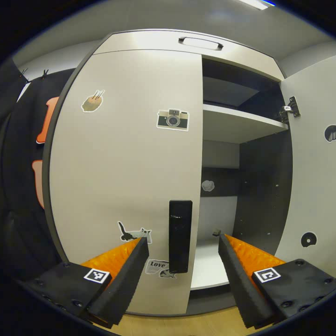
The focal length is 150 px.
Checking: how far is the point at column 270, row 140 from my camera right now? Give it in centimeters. 35.7 centimeters.
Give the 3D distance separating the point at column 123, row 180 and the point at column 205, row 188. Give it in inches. 16.3 inches.
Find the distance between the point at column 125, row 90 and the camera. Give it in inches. 8.3 inches.
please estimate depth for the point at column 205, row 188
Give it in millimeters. 557 millimeters.
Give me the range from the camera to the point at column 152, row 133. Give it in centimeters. 21.1 centimeters.
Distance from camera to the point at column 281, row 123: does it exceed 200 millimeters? Yes.
